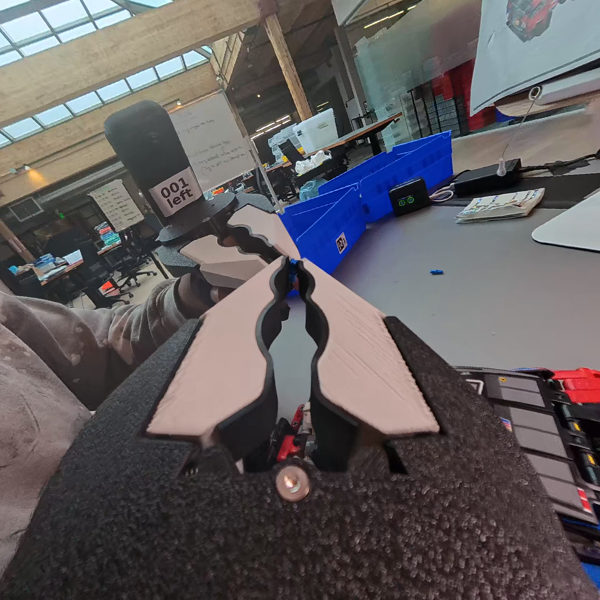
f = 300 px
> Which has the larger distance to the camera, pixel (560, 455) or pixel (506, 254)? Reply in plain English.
Pixel (506, 254) is further.
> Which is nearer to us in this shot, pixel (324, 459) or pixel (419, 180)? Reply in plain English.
Pixel (324, 459) is closest.
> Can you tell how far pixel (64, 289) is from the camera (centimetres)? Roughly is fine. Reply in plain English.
Somewhere near 416 cm.
